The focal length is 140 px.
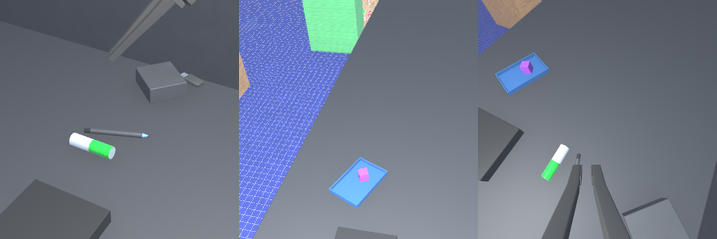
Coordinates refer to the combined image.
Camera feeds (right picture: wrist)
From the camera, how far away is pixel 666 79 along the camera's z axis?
1.116 feet

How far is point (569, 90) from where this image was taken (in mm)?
333

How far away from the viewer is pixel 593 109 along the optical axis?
0.307m

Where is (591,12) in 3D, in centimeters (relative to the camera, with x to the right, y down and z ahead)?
(-2.2, -33.9, 47.9)

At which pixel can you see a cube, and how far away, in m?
(526, 67), 0.340 m

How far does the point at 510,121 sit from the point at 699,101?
0.405 metres

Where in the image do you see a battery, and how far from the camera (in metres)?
(555,162), 0.236 metres

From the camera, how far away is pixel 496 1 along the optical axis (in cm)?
135.7

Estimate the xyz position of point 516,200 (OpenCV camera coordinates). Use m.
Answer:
(-0.141, 0.141, 0.223)

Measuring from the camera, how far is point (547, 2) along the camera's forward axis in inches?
20.45

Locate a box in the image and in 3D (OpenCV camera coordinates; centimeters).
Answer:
[657,233], at (8.0, 15.3, 18.1)

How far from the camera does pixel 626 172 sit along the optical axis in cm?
24.4

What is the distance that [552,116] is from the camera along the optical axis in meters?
0.301

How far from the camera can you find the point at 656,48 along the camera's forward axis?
389 millimetres

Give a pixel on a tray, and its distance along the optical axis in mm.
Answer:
[517, 77], 354 mm
